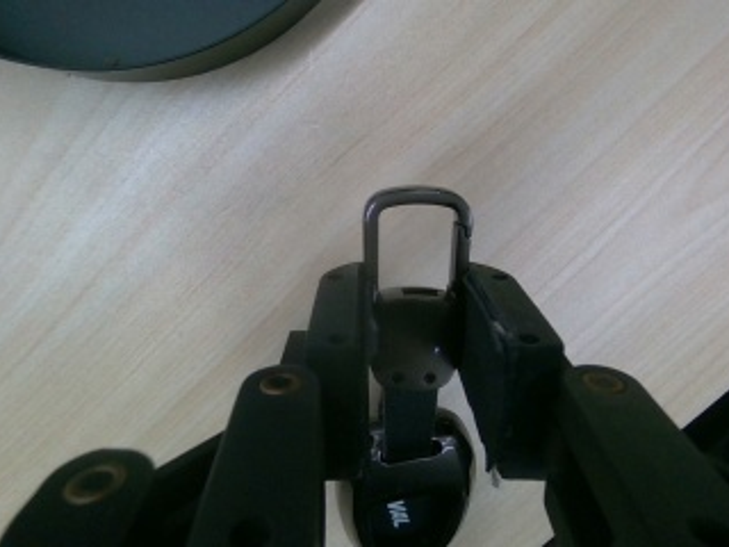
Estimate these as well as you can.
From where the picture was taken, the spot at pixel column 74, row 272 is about 150 mm away.
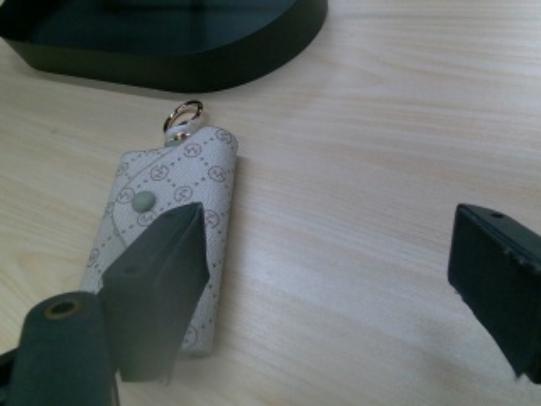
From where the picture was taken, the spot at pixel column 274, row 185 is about 185 mm away.
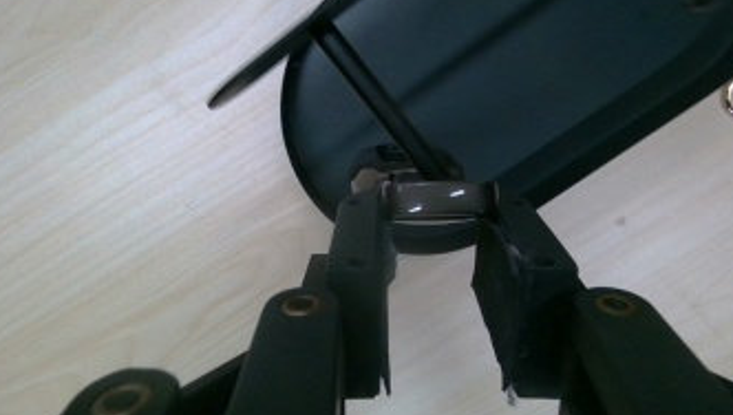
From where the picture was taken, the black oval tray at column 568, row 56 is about 264 mm away.
